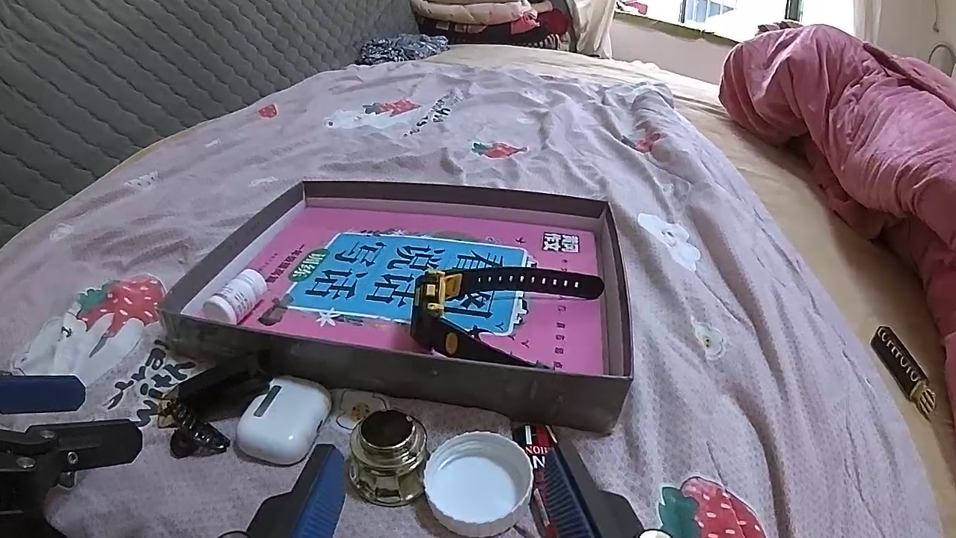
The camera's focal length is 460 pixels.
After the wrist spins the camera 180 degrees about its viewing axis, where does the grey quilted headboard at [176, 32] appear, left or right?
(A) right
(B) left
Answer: A
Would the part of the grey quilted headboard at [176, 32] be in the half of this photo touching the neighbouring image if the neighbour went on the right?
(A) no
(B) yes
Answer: A
